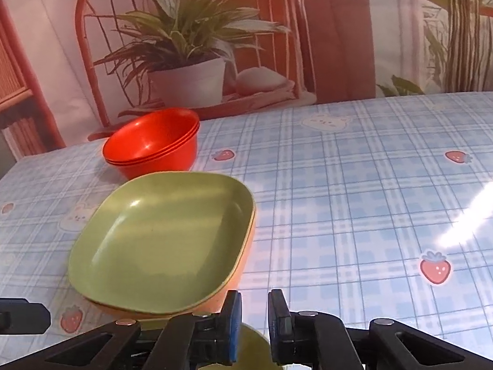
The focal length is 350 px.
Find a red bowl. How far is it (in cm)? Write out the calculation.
Pixel: (151, 135)
Edge pixels: (104, 157), (197, 114)
Size in the image = √((197 − 104)² + (157 − 114)²) = 102 px
Physical size ≈ 11.7 cm
Depth = focal length × physical size / size in the image = 350 × 11.7 / 102 = 40.1 cm
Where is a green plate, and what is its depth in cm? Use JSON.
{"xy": [166, 242], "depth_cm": 30.3}
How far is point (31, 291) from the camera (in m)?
0.297
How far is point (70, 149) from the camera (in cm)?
56.0
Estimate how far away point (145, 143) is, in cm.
41.7
